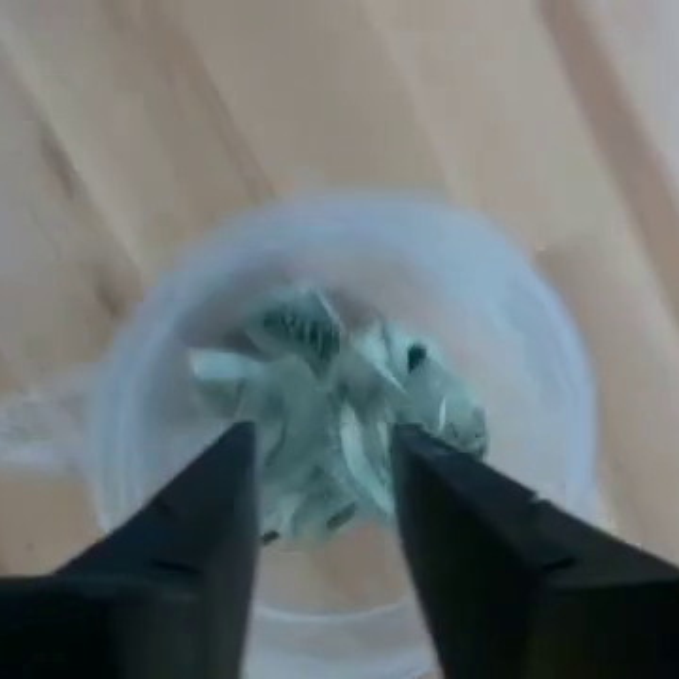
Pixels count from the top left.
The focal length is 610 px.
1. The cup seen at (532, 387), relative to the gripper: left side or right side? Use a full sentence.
In this image, the cup seen at (532, 387) sits on the gripper's right.
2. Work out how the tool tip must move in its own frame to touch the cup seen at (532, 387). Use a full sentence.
Using the gripper's own axes, the move from the fingertips to the cup seen at (532, 387) is 0.070 meters right, 0.022 meters down and 0.072 meters forward.
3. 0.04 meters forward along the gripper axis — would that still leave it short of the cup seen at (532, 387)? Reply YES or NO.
YES
